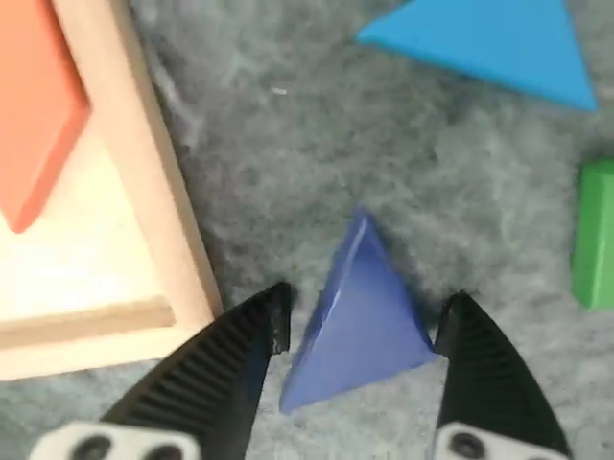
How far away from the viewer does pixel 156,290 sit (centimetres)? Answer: The depth is 11.0 centimetres.
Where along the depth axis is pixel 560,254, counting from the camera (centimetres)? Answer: 10.9 centimetres or so.
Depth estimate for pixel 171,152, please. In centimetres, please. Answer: Roughly 9.3 centimetres.
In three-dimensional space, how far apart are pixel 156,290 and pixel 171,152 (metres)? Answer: Around 0.038 metres.
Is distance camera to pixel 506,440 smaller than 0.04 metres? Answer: no
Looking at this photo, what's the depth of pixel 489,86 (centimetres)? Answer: Its depth is about 9.0 centimetres.
